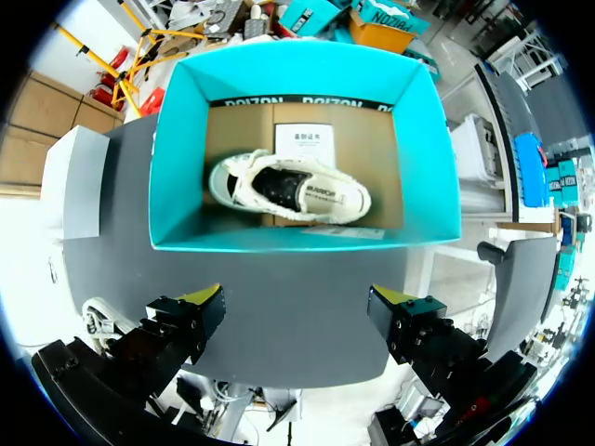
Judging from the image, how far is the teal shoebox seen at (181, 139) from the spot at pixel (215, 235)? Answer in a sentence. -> The estimated distance from the spot at pixel (215, 235) to the teal shoebox seen at (181, 139) is 164 mm.
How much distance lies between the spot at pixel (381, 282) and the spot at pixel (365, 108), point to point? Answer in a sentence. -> Taking depth into account, the spot at pixel (381, 282) and the spot at pixel (365, 108) are 352 mm apart.
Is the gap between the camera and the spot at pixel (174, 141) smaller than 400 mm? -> yes
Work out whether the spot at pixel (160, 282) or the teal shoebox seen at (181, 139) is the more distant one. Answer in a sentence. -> Out of the spot at pixel (160, 282) and the teal shoebox seen at (181, 139), the one further from the camera is the spot at pixel (160, 282).
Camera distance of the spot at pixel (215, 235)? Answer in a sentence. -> In camera coordinates, the spot at pixel (215, 235) has a depth of 290 mm.
